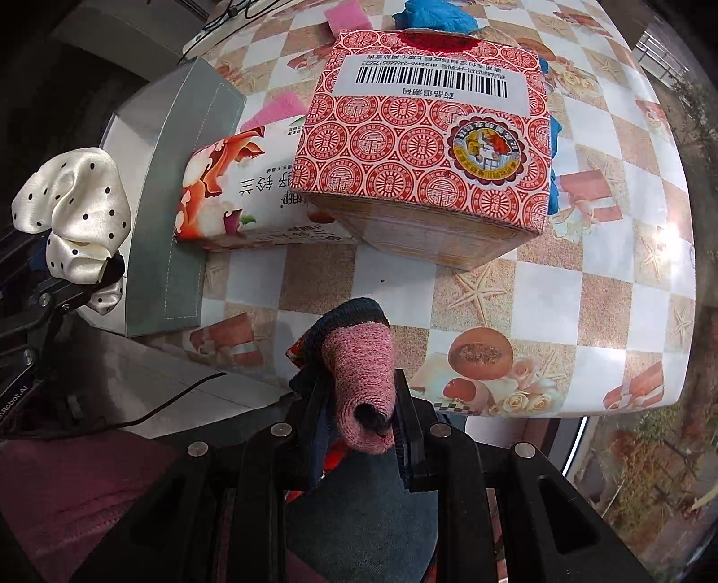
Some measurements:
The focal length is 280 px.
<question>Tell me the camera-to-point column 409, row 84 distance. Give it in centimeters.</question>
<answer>About 6.4 cm</answer>
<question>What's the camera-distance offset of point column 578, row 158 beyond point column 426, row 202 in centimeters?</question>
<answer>About 10.1 cm</answer>
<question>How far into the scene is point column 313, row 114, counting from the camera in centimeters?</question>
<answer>About 7.3 cm</answer>
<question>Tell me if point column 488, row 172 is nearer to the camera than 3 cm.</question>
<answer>No</answer>
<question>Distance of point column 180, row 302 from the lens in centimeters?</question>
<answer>About 23.0 cm</answer>
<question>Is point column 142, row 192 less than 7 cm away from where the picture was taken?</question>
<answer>No</answer>
